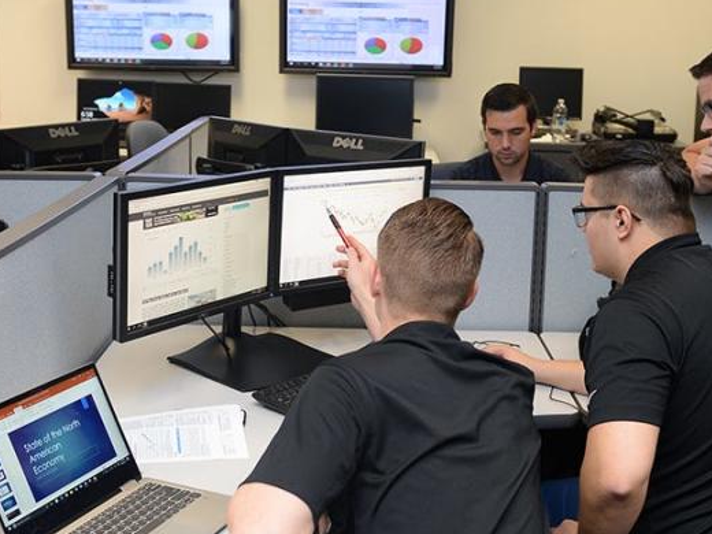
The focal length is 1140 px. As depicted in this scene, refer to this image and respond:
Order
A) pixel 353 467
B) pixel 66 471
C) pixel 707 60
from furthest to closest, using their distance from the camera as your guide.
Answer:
pixel 707 60, pixel 66 471, pixel 353 467

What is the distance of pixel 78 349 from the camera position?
2.34 meters

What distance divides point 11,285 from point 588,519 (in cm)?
100

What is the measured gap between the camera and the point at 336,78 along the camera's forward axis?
5375 millimetres

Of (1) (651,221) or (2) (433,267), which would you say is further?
(1) (651,221)

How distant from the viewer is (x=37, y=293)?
2.04 meters

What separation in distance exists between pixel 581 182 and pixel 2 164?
148cm

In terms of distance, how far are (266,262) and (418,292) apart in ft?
3.11

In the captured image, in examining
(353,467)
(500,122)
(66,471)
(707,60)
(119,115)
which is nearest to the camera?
(353,467)

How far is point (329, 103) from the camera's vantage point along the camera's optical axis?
17.7ft

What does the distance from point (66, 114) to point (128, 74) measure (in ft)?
1.20

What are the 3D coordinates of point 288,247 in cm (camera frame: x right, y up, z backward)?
(-15, 4, -250)

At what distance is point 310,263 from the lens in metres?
2.55

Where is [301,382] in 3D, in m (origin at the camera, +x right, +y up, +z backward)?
(-0.11, -0.23, -2.28)

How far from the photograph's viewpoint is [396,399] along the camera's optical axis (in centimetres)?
142

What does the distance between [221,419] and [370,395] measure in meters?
0.73

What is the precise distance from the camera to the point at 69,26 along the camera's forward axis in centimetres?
550

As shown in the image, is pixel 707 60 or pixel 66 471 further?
pixel 707 60

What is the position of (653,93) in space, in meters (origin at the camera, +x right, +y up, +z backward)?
(1.49, 0.86, -5.67)

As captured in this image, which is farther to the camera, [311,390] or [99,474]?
[99,474]

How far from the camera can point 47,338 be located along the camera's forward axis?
2.10 metres

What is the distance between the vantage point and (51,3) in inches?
219

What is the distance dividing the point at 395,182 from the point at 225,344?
1.73ft
